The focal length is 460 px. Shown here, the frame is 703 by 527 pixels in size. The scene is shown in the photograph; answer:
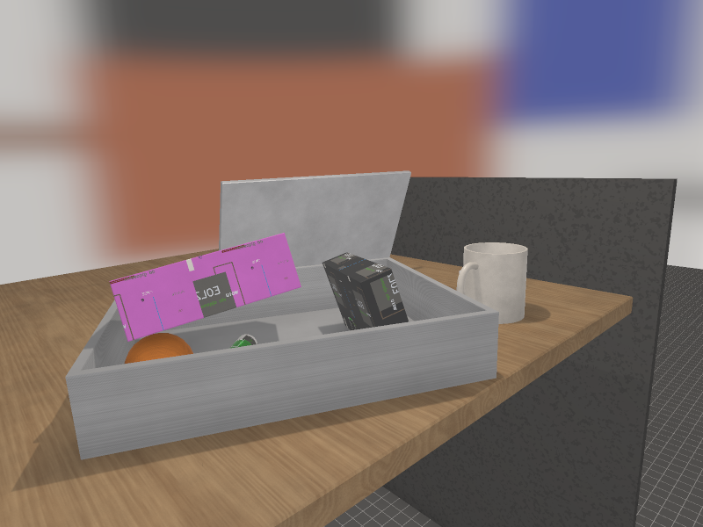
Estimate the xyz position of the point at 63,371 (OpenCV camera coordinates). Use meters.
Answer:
(-0.344, 0.129, 0.552)

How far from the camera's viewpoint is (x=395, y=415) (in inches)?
17.01

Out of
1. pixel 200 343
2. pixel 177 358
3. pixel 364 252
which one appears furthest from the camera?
pixel 364 252

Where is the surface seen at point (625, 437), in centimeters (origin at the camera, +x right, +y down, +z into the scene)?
(54.3, 34.6, 91.6)

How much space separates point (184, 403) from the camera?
400 millimetres

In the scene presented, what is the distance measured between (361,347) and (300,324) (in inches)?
9.67

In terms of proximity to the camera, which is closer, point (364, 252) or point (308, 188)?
point (308, 188)

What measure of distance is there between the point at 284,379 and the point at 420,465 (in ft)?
3.622

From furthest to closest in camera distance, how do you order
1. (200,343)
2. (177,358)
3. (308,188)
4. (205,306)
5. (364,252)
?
(364,252) > (308,188) > (200,343) > (205,306) > (177,358)

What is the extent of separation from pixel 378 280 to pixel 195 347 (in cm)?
27.3

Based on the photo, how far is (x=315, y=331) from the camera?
64.2 centimetres

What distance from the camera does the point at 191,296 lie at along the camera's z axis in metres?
0.446

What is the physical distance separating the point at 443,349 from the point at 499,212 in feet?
2.119

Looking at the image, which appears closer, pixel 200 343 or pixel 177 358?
pixel 177 358

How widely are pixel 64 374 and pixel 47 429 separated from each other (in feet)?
0.417

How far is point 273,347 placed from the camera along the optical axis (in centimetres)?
41.4

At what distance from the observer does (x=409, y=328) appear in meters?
0.453

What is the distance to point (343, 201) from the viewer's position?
2.627ft

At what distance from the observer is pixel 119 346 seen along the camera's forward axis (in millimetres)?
528

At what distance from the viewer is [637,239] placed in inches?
33.02

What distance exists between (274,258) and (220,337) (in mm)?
219

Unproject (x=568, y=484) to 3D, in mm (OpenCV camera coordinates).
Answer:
(482, 491, 1026)

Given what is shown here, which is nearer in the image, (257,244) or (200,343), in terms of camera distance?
(257,244)
